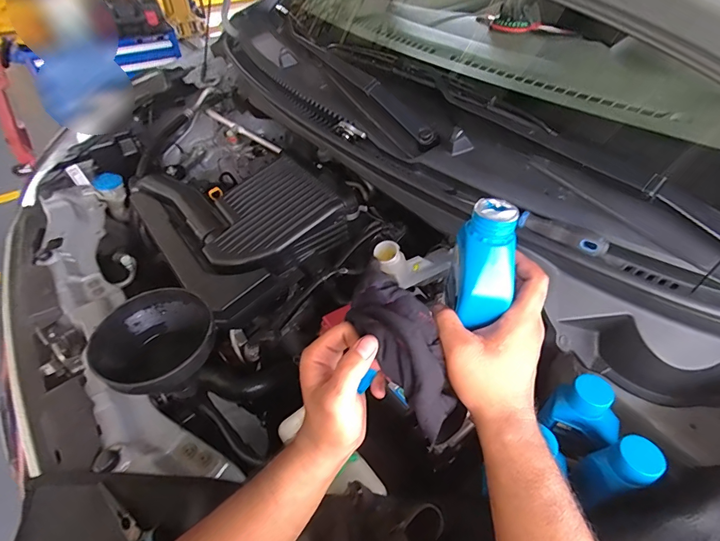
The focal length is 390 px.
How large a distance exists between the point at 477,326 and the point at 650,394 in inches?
12.18

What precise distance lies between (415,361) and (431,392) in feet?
0.083

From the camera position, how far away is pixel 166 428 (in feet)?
1.695

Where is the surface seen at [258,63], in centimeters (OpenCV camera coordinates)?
(-26.9, -54.5, 102.8)

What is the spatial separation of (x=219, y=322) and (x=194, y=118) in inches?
33.46

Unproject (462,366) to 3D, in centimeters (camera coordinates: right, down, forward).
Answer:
(8.2, 7.6, 31.1)

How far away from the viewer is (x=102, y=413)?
0.524 metres

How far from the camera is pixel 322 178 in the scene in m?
0.752

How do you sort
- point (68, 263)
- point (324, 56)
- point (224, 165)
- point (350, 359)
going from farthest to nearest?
point (224, 165), point (324, 56), point (68, 263), point (350, 359)

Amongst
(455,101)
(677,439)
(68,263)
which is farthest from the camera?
(68,263)

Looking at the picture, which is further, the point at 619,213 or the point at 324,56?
the point at 324,56

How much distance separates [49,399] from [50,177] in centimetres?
66.1

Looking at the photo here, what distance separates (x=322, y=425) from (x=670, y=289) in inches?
15.89

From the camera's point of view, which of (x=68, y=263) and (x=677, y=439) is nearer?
(x=677, y=439)

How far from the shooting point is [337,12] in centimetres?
151.5

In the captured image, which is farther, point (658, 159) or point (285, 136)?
point (285, 136)

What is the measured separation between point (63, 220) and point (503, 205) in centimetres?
92.4

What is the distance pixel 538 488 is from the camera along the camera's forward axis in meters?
0.273

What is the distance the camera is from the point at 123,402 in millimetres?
535

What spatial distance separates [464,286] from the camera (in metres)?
0.321

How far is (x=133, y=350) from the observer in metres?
0.498

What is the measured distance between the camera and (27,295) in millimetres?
693

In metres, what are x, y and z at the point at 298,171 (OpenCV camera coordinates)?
(-0.121, -0.197, 0.772)
